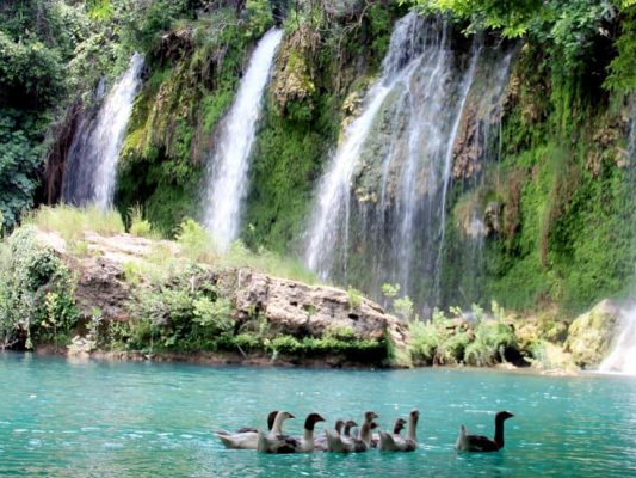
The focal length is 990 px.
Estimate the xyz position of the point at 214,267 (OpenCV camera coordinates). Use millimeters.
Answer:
(-2032, 550, 19482)

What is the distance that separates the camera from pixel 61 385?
534 inches

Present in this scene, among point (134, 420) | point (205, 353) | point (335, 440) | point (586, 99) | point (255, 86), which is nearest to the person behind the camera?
point (335, 440)

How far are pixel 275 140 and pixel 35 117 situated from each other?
9045 mm

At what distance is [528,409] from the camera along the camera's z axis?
12315 millimetres

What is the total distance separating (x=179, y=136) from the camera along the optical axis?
1227 inches

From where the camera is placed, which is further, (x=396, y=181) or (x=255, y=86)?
(x=255, y=86)

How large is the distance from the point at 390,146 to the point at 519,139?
3331 mm

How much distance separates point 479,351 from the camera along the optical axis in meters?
20.8

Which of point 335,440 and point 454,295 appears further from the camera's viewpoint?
point 454,295

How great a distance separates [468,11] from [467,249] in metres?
14.8

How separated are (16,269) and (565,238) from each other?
1227 cm

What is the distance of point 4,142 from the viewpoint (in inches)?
1254

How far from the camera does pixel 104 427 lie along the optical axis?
977cm

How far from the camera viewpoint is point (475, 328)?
71.4ft

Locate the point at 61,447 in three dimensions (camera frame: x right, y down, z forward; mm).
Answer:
(-2173, 1765, 8472)

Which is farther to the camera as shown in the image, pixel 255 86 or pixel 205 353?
pixel 255 86

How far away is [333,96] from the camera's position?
1128 inches

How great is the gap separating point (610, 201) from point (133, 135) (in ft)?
52.1

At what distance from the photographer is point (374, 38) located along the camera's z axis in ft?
92.9

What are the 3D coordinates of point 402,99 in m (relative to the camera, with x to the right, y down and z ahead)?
(2.24, -3.68, 26.09)

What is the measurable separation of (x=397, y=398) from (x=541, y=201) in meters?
11.5

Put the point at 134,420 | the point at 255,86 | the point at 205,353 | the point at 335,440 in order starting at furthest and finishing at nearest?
the point at 255,86, the point at 205,353, the point at 134,420, the point at 335,440
